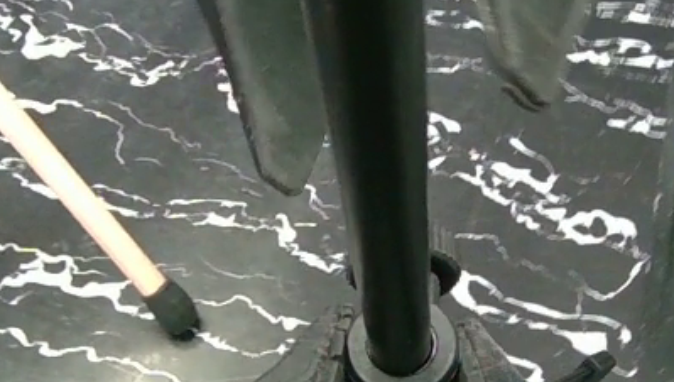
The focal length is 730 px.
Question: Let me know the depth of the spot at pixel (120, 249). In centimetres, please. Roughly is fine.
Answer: About 35 cm.

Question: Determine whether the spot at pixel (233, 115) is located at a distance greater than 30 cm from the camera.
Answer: Yes.

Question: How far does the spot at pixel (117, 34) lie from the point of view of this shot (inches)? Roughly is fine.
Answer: About 21 in.

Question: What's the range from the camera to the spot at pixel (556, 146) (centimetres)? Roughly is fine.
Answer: About 45 cm.

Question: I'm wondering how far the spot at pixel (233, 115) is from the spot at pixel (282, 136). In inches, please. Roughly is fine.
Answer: About 11 in.

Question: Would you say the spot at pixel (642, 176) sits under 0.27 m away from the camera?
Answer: No.

